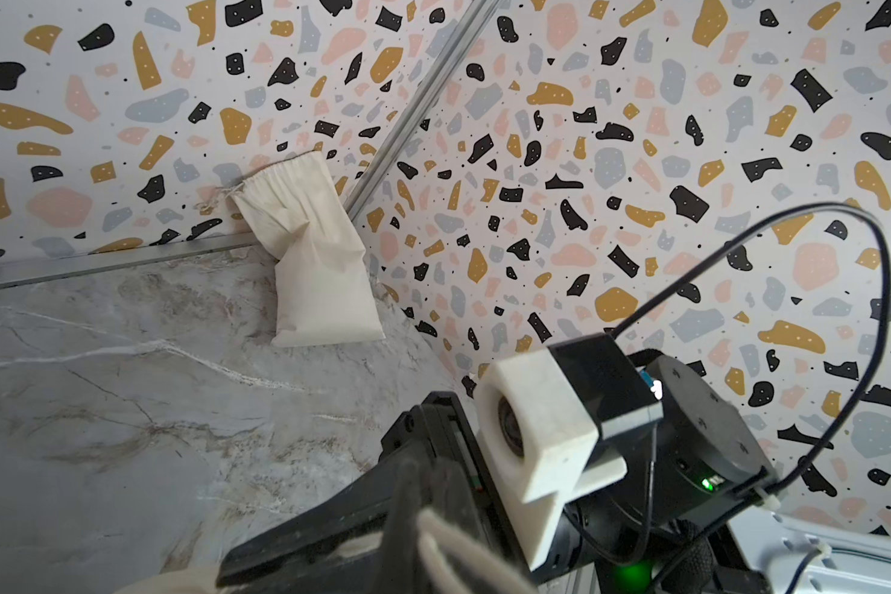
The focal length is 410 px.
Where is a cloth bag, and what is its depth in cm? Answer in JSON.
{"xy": [286, 201], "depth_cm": 62.8}
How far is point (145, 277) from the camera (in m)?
0.518
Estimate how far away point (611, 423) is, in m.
0.109
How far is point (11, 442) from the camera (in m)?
0.348
